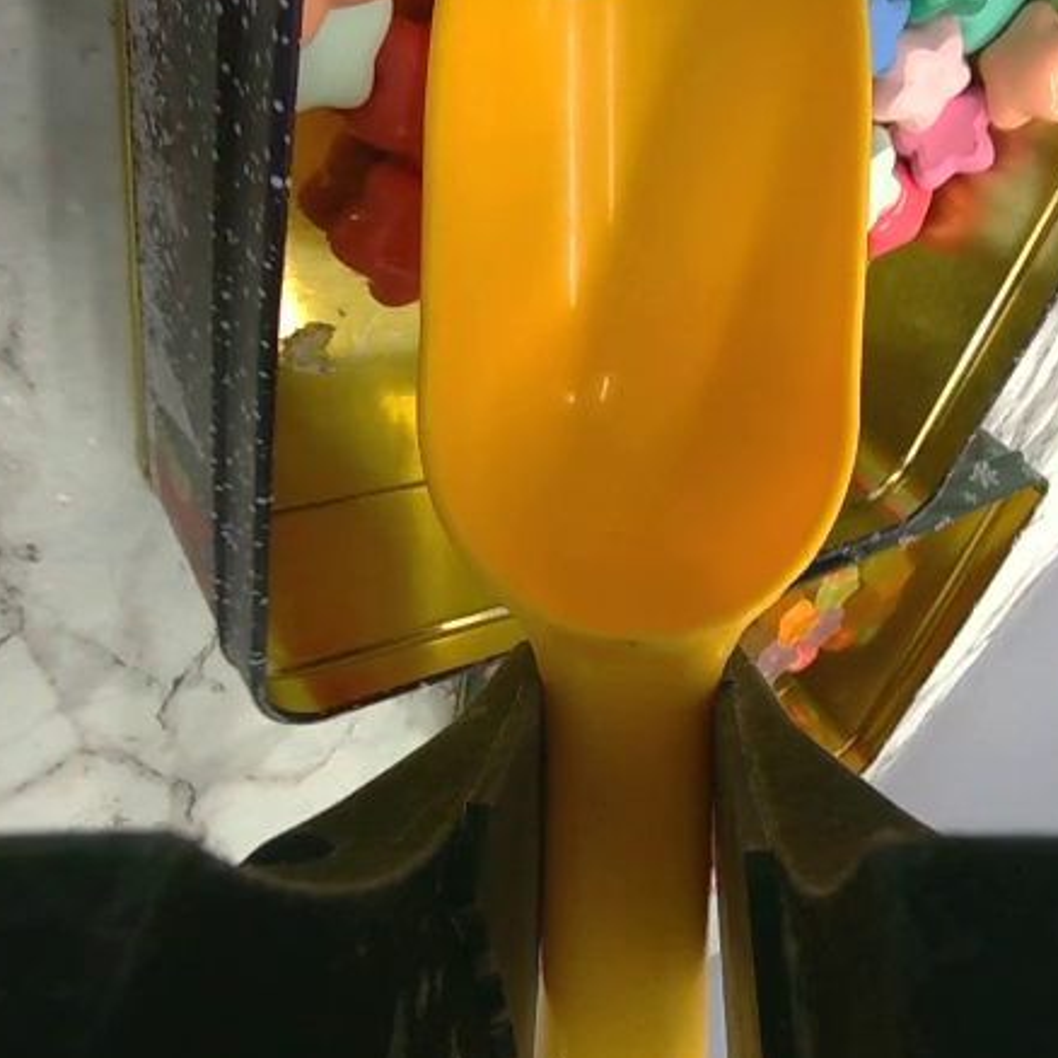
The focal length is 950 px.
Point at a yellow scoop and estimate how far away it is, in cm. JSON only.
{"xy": [646, 179], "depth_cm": 13.8}
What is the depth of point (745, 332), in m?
0.14
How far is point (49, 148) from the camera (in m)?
0.12
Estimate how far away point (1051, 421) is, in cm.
42.4
